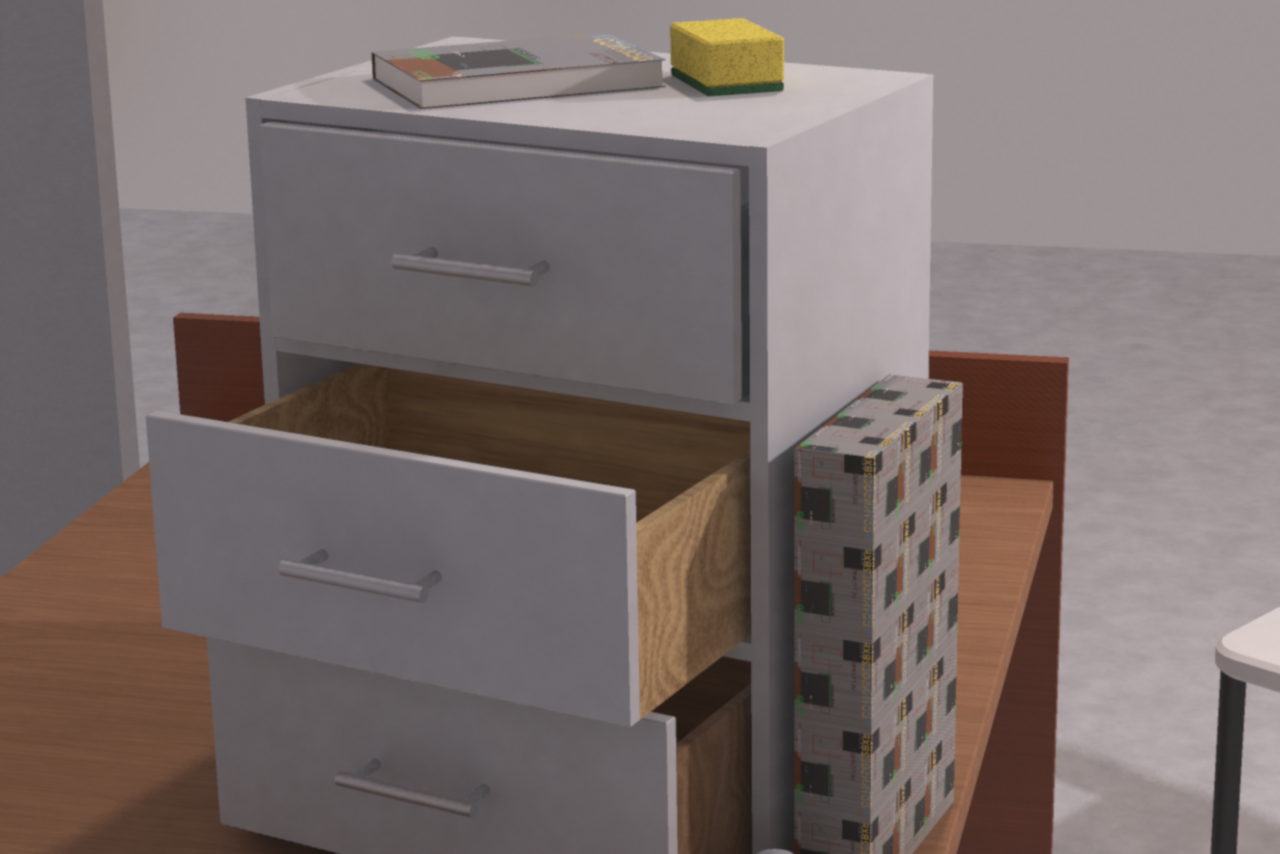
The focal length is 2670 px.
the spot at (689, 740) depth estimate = 1.74 m
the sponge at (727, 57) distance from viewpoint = 1.83 m
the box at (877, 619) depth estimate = 1.75 m
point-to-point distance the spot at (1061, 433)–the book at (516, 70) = 0.96 m
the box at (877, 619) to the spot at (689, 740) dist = 0.15 m
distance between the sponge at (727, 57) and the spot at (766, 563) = 0.35 m
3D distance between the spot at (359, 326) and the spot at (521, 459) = 0.19 m
